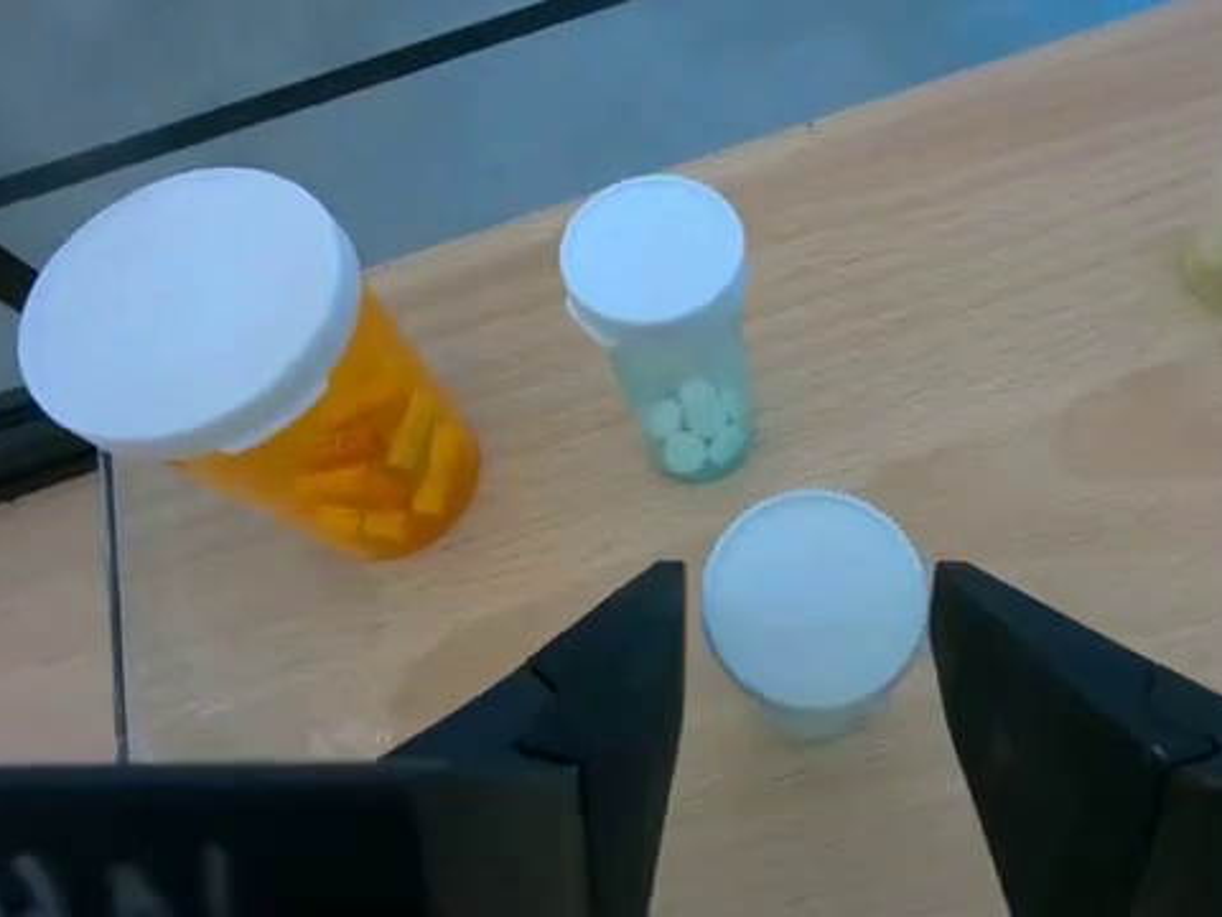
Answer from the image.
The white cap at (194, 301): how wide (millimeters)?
Best guess: 45 mm.

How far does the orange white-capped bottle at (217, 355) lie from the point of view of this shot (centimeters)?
11.0 cm, roughly.

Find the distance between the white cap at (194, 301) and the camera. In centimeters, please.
Its depth is about 11.3 cm.

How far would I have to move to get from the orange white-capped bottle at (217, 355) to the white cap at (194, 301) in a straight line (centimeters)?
approx 1.0 cm

